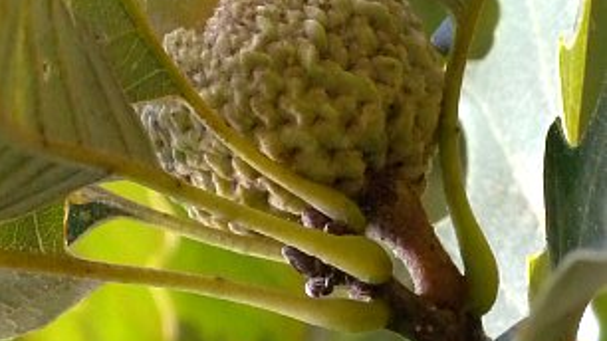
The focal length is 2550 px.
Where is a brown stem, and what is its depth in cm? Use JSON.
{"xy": [413, 240], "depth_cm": 19.1}
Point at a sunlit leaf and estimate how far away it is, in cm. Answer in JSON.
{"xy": [522, 84], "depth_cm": 26.1}
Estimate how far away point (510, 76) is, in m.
0.262
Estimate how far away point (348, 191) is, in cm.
19.2
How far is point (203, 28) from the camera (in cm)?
19.6
